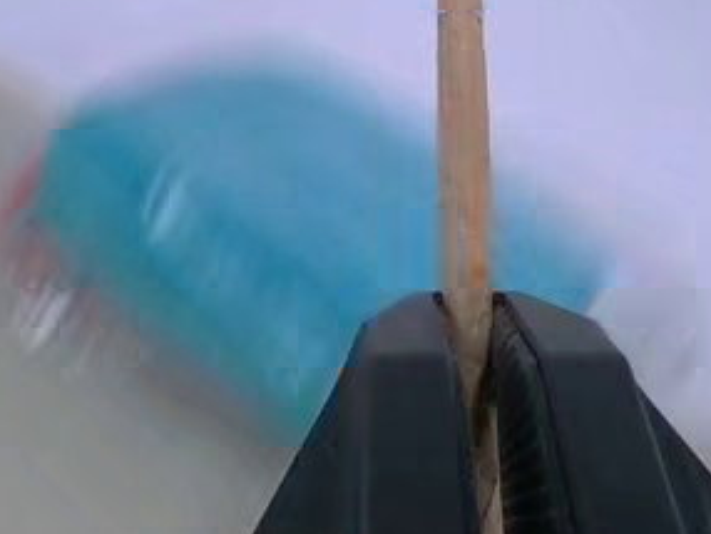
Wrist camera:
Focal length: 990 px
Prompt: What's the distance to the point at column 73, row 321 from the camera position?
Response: It's about 40.9 cm away.

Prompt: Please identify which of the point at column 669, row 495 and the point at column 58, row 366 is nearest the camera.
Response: Going with the point at column 669, row 495.

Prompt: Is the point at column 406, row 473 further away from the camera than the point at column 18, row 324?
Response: No

